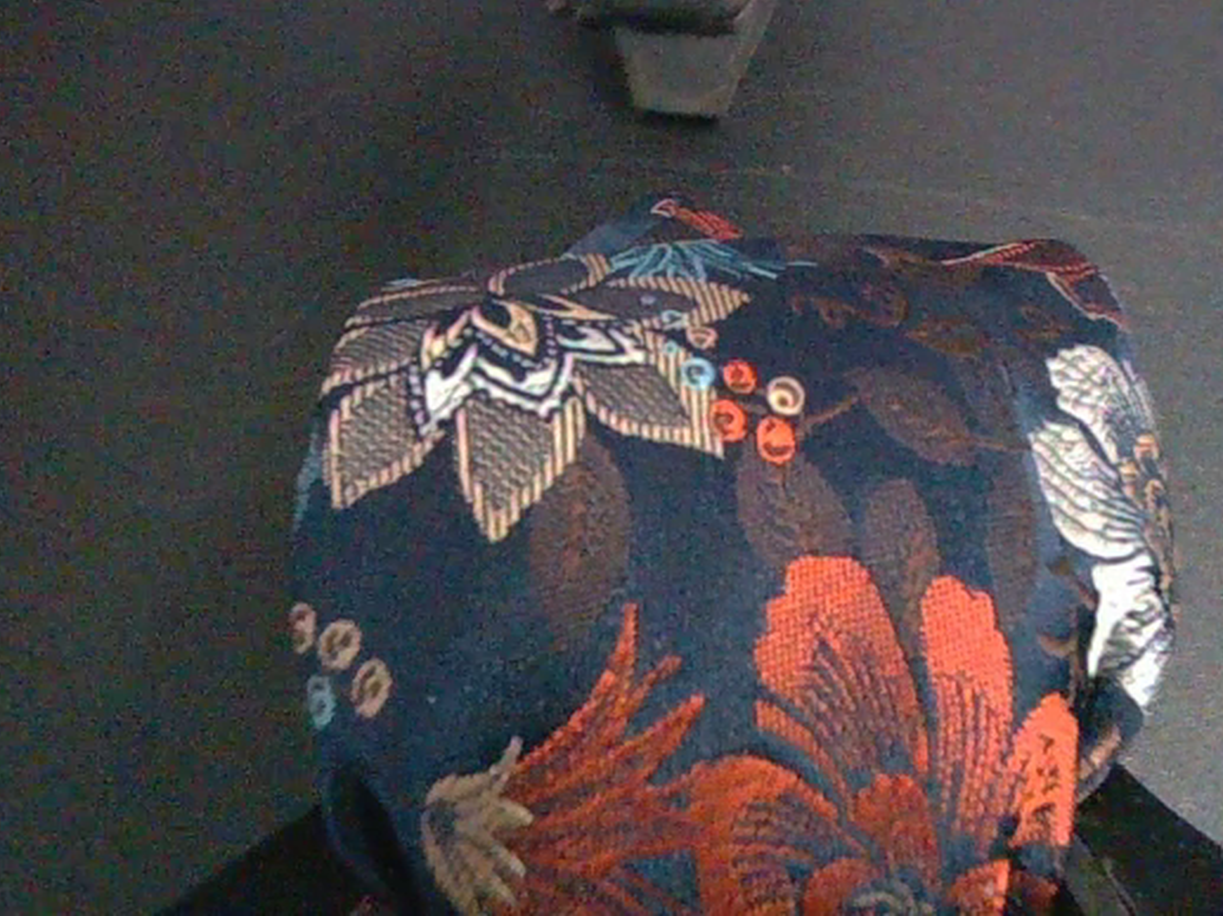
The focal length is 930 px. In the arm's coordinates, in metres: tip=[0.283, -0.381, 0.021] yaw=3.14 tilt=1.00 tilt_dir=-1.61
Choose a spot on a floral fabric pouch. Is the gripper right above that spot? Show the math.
Floral fabric pouch: at (739, 562)
Going straight down, the gripper lands at: (745, 676)
Offset right in the image ≈ -0.003 m
Offset up in the image ≈ -0.004 m
Image right, in the arm's axes = (cos(yaw), sin(yaw)) = (cos(3.14), sin(3.14)) = (-1.000, 0.002)
Image up, in the arm's axes = (-sin(yaw), cos(yaw)) = (-0.002, -1.000)
Move = offset right * image right + offset up * image up = -0.003 * (-1.000, 0.002) + (-0.004) * (-0.002, -1.000) = (0.003, 0.004) m
Target = tip + move = (0.283, -0.381) + (0.003, 0.004) = (0.286, -0.377) m
Length of the move = sqrt(0.003^2 + 0.004^2) = 0.005 m
Lined up (within 0.02 m)? 0.005 < 0.02, so yes
